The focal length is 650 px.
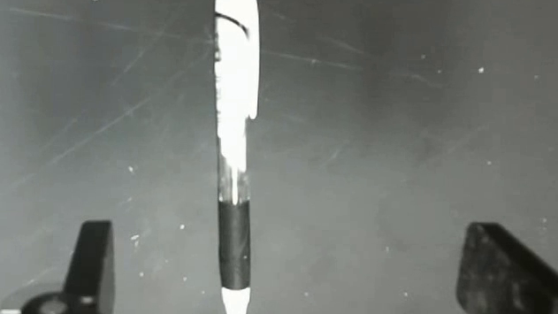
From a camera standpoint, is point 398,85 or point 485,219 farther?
point 485,219

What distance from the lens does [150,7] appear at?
0.704ft

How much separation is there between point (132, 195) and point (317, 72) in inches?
3.13

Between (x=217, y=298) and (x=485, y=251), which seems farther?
(x=217, y=298)

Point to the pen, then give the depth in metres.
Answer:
(233, 114), 0.228 metres

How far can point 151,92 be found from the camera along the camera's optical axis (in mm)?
223

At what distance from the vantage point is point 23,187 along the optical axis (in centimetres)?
22.4

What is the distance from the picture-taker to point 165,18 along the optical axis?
21.6cm

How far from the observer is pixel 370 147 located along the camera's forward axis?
0.805 ft

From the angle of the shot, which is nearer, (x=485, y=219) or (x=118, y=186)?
(x=118, y=186)

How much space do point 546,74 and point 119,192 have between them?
0.16 m

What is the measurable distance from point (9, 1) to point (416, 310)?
194mm

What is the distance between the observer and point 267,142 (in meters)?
0.24

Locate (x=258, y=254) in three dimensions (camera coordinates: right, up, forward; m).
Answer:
(-0.008, -0.037, 0.250)

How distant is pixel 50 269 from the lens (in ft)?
0.77

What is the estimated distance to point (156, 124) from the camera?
22.7 cm

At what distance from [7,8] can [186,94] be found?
0.07 metres

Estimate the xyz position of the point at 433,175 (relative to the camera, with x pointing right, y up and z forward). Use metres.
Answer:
(0.056, -0.007, 0.254)
